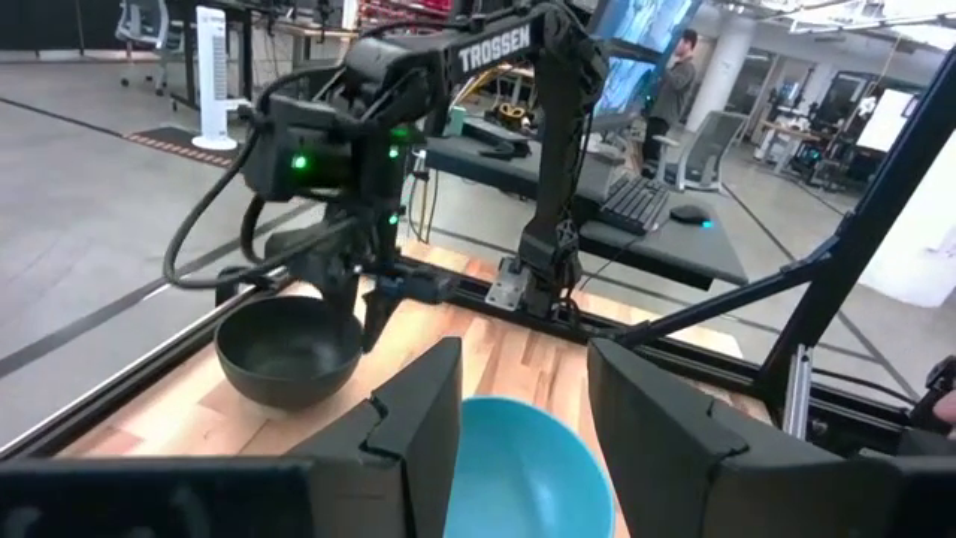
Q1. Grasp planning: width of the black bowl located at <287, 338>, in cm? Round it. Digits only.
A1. 14

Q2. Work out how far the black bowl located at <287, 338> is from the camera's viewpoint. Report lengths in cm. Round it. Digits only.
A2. 57

